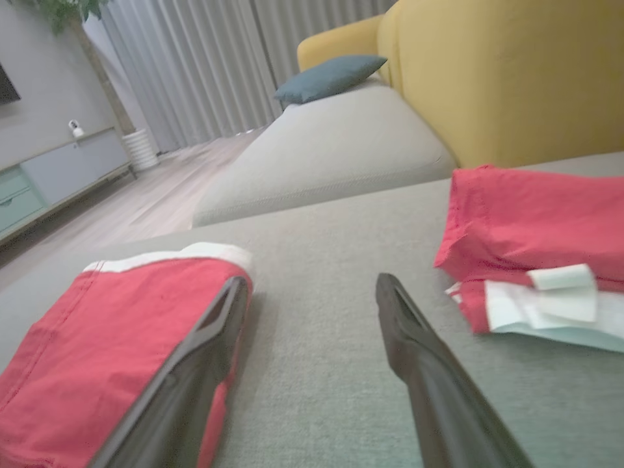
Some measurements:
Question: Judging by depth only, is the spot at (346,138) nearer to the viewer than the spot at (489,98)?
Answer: No

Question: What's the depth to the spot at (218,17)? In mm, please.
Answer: Around 3390 mm

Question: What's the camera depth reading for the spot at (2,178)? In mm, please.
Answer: Around 1913 mm

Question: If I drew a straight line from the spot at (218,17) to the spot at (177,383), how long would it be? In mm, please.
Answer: Around 4118 mm

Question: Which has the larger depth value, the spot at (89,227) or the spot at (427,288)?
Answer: The spot at (89,227)

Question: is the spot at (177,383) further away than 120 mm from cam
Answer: No

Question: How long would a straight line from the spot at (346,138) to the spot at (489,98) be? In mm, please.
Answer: Around 311 mm

